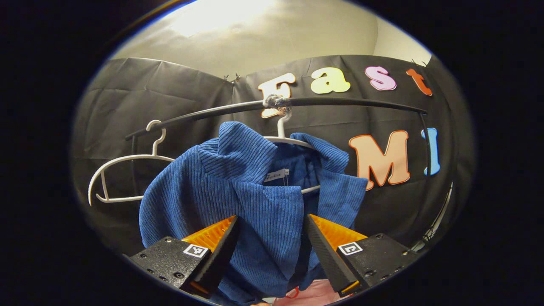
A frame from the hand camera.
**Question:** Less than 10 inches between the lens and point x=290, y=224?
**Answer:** yes

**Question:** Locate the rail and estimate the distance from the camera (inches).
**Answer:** x=340, y=102, 8.3 inches

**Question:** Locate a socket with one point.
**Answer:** not in view

